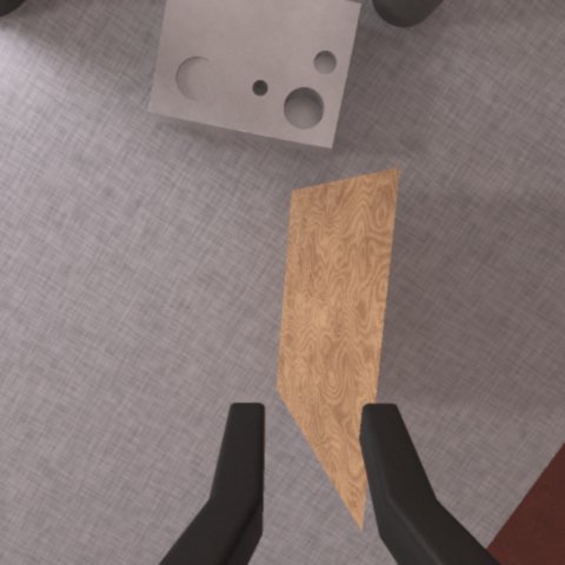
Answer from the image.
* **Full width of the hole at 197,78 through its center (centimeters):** 2.7
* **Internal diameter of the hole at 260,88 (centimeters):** 1.0
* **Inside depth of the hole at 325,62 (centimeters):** 0.9
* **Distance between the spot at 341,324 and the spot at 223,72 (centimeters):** 18.2
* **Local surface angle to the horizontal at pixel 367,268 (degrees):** 78
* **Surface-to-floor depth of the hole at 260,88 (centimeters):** 1.6
